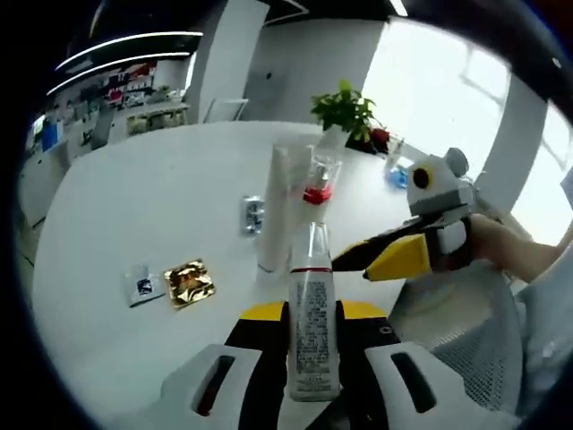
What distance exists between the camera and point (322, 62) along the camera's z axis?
190.4 cm

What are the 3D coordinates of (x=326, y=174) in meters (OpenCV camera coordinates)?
(0.023, -0.050, 0.202)

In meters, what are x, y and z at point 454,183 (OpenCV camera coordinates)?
(0.149, -0.037, 0.144)

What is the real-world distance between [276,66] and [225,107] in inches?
80.42

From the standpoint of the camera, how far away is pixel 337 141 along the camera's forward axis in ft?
3.03

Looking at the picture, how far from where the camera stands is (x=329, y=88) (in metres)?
2.05

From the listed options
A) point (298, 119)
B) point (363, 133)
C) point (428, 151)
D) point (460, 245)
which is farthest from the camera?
point (298, 119)

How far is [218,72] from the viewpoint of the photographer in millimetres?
1687

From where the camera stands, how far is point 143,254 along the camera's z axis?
0.686 feet

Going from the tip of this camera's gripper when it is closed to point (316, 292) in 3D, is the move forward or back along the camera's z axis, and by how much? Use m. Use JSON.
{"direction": "back", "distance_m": 0.019}

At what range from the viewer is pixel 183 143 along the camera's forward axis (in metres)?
0.58

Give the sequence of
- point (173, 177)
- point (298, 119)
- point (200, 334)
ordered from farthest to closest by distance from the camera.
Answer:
point (298, 119) > point (173, 177) > point (200, 334)

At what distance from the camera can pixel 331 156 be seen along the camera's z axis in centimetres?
81.2

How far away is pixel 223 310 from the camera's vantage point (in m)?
0.20

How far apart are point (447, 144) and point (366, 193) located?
1.91 m

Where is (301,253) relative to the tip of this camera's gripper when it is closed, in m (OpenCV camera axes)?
(0.000, -0.029, 0.000)

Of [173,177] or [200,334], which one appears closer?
[200,334]

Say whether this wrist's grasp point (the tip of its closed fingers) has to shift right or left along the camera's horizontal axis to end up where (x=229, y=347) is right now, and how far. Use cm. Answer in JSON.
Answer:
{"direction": "left", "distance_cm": 2.9}

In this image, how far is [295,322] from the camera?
94 mm

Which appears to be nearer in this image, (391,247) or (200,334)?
(391,247)

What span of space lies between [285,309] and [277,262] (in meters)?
0.12

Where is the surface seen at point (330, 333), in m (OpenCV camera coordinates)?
(0.014, 0.061, 0.089)

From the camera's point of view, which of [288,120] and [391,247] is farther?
[288,120]

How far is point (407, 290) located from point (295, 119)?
8.943 ft

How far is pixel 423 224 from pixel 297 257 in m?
0.15

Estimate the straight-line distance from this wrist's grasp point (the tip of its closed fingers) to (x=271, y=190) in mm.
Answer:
86

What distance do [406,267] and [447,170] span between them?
0.12 metres
